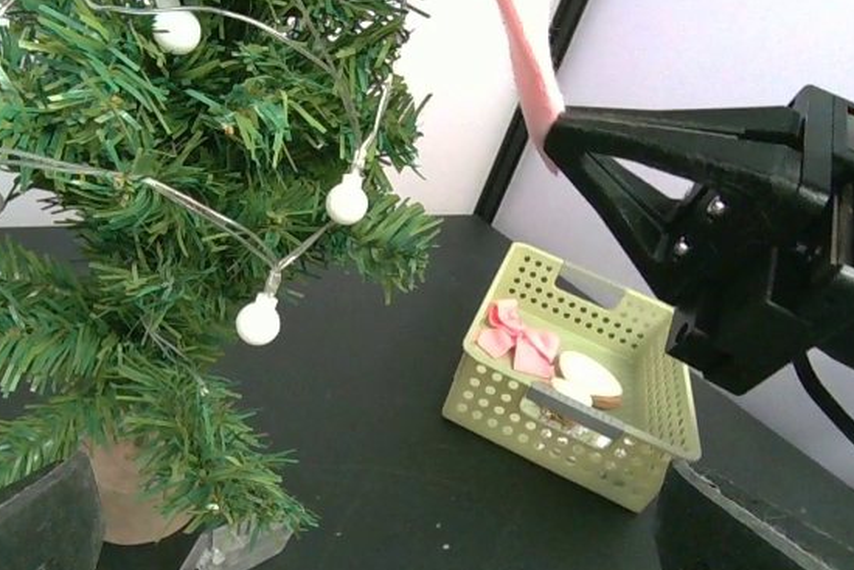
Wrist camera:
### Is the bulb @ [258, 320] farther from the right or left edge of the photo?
right

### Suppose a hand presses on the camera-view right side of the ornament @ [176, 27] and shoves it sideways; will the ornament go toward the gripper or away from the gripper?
away from the gripper

